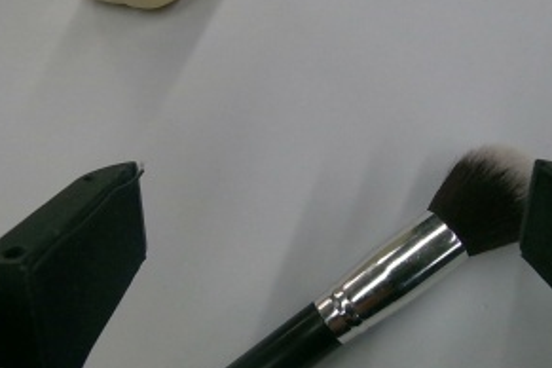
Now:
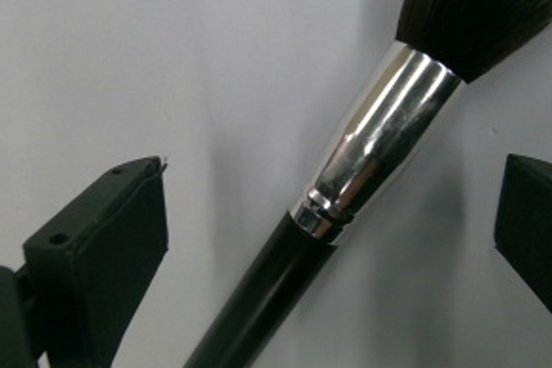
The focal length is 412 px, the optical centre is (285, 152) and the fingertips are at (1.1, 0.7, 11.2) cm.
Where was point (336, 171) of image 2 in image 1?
[360, 282]
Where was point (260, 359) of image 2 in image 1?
out of view
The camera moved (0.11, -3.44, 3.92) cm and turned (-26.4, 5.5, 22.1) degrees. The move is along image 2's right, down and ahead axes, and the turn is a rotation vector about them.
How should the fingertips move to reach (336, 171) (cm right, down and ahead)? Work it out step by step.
In image 1: (360, 282)
Lens distortion: small
Without the rotation = (360, 282) rotated by (26.4, -5.5, -22.1) degrees = (325, 63)
Disparity in y = 63 - 171 = -108 px
Pixels from centre = 63 - 152 = -89 px
Depth = (focal length * move down - pixels from centre * move ahead) / disparity = (412 * (-3.44) - (-89) * 3.92) / (-108) = (-1417.28 - (-348.88)) / (-108) = -1068.4 / (-108) = 9.9 cm
Right of the camera = (x - centre x) * depth / focal length = (336 - 285) * 9.9 / 412 = 1.2 cm
Down from the camera = (y - centre y) * depth / focal length = (171 - 152) * 9.9 / 412 = 0.5 cm
Offset = (right, down, depth) - fingertips = (1.2, 0.5, 9.9) - (1.1, 0.7, 11.2) = (0.1, -0.2, -1.3) cm
Between the fingers? yes
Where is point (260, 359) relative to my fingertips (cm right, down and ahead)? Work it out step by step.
In image 1: out of view, so can't triangulate
Depth ~ 13.0 cm
Right of the camera = (x - centre x) * depth / focal length = (260 - 285) * 13.0 / 412 = -0.8 cm
Down from the camera = (y - centre y) * depth / focal length = (359 - 152) * 13.0 / 412 = 6.5 cm
Offset = (right, down, depth) - fingertips = (-0.8, 6.5, 13.0) - (1.1, 0.7, 11.2) = (-1.9, 5.8, 1.8) cm
Between the fingers? no
